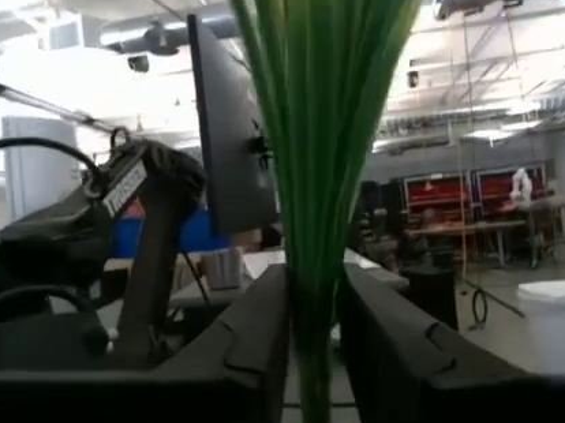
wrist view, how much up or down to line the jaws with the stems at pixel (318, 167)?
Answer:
Around 1.3 in up, I think.
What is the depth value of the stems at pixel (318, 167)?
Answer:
Roughly 3.3 in from the viewpoint.
